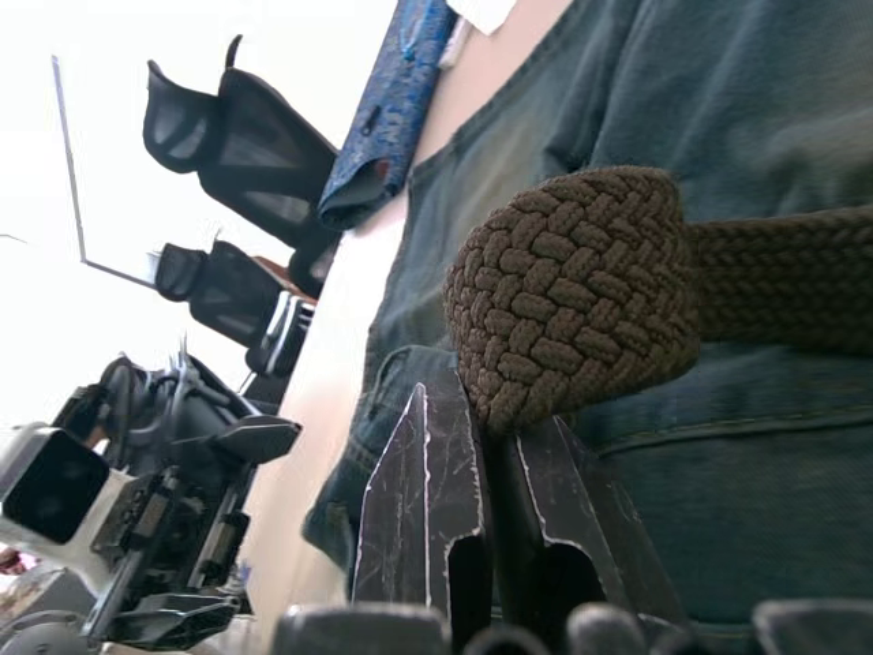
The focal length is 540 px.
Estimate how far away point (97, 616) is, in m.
0.21
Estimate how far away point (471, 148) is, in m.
0.41
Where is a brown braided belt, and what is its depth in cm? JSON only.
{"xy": [587, 296], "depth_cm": 7.4}
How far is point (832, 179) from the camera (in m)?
0.14
